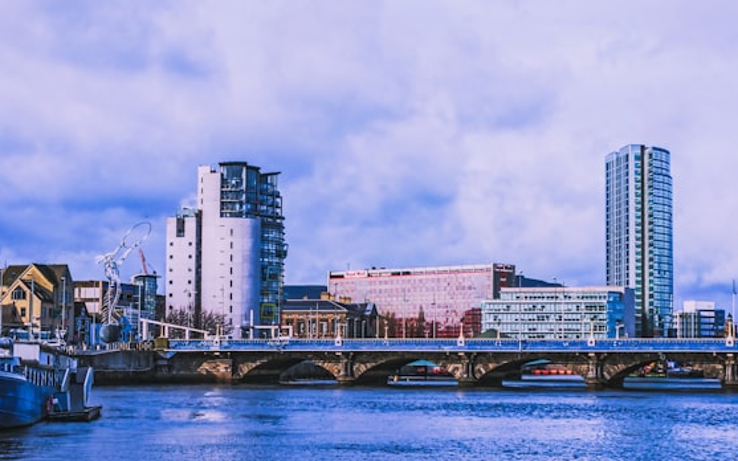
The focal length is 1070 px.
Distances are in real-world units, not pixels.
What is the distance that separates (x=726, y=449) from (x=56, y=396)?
43424 millimetres

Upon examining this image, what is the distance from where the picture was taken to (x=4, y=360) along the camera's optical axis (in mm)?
62156

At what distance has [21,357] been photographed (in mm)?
68801

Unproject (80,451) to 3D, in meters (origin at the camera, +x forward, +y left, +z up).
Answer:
(52.10, 14.04, -10.75)

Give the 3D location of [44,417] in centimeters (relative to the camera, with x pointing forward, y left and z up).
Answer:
(7018, 2120, -1229)

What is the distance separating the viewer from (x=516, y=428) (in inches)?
2775

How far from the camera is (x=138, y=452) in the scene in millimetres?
52518

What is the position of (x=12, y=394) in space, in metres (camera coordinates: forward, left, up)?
(61.66, 20.42, -9.41)

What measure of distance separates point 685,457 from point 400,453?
45.2ft

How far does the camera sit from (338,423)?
247 feet

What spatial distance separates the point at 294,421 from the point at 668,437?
27.0 meters

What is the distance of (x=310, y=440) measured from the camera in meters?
60.3

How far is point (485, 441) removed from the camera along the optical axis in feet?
197

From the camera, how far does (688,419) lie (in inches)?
3083

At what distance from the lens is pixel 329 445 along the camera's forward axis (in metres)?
56.8

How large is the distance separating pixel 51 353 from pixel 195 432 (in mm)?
17085
